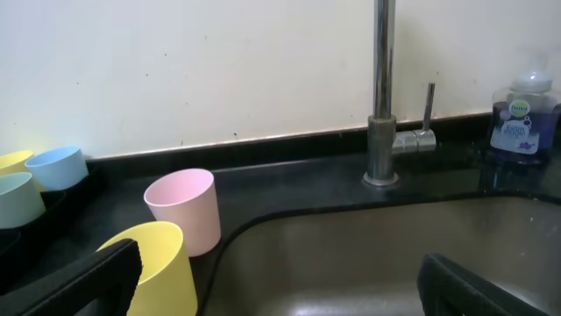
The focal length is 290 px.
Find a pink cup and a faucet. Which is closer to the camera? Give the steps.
Pink cup: at (186, 203), depth: about 29.4 cm
Faucet: at (390, 143), depth: about 38.9 cm
Depths: 29.4 < 38.9
Closer: pink cup
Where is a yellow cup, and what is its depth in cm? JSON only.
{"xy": [164, 293], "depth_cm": 21.3}
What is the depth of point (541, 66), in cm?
44.7
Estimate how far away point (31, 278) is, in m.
0.330
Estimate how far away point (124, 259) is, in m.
0.086
